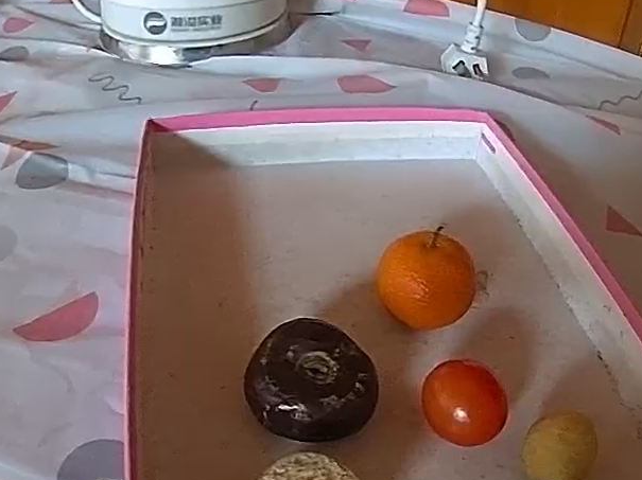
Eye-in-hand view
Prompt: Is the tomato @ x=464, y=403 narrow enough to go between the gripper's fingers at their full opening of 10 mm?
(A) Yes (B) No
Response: B

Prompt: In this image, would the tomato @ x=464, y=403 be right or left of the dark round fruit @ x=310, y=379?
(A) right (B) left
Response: A

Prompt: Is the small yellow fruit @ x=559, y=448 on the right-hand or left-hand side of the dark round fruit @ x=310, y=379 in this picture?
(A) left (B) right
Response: B

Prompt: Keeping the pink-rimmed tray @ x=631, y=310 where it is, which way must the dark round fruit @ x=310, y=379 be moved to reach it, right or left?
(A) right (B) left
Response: A

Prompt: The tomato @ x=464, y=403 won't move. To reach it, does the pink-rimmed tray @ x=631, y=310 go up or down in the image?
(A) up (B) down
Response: B

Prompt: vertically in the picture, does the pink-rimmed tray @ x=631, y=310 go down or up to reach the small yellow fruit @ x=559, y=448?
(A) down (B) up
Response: A

